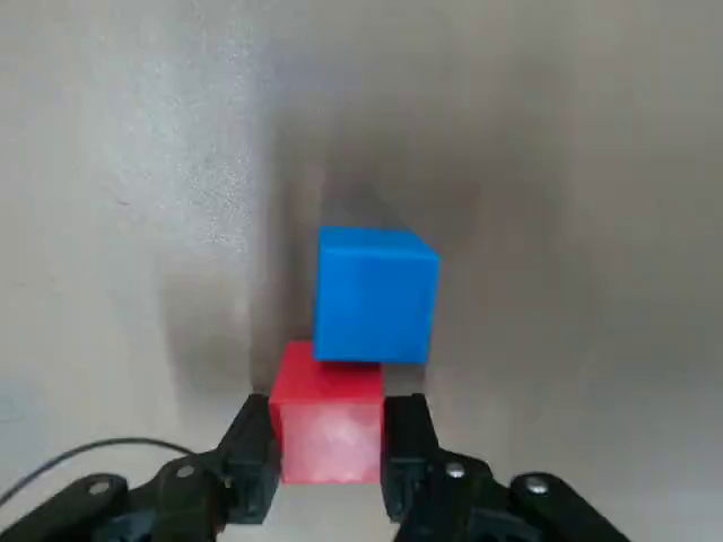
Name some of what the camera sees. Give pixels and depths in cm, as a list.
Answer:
- blue magnetic block [373, 296]: 12.6 cm
- red magnetic block [329, 426]: 12.3 cm

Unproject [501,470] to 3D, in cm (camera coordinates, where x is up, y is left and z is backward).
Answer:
(-8.6, -6.0, -19.2)

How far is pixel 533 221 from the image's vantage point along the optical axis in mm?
162

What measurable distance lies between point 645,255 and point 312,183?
5.20 inches

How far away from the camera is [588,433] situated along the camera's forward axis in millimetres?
191

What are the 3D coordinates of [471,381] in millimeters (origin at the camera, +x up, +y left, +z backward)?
(-43, -43, -178)

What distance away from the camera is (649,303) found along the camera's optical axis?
0.580 feet

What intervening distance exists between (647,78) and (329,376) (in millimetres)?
150

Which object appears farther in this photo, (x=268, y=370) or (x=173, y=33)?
(x=268, y=370)

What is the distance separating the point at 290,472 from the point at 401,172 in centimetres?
10.3

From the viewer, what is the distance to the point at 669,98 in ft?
0.506

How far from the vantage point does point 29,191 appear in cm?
14.1

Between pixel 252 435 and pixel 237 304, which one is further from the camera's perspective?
pixel 237 304

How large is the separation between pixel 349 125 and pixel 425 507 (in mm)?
114

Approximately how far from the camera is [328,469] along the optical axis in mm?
128

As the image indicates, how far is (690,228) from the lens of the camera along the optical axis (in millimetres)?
169

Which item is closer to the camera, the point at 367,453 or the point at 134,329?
the point at 367,453

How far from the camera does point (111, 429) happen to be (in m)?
0.167
